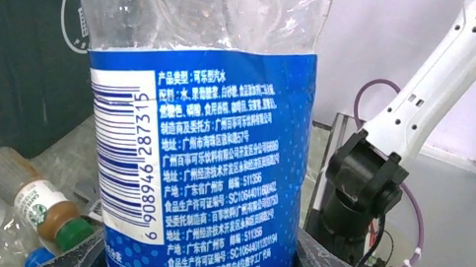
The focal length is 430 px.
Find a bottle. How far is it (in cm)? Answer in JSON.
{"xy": [47, 211], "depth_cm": 47.6}
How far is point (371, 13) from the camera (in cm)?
67.4
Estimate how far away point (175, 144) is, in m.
0.080
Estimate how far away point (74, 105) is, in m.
0.615
